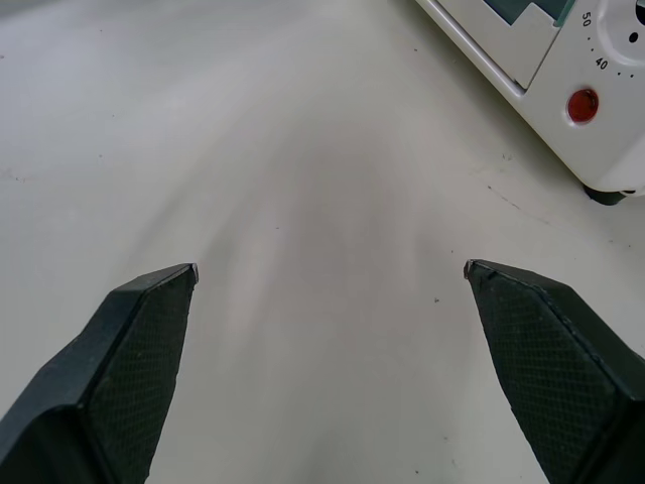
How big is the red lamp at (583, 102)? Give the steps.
Real span ≈ 1.2 cm
Endpoints: (583, 89), (583, 123)
Apparent span = 123 - 89 = 34 px
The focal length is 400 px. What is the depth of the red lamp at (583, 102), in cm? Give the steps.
Depth = focal length * real span / apparent span = 400 * 1.2 / 34 = 14.1 cm
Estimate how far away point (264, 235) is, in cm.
15.4
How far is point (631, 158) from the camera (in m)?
0.133
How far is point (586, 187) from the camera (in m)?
0.170
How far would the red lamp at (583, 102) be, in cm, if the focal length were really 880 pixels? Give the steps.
Depth = focal length * real span / apparent span = 880 * 1.2 / 34 = 31.1 cm
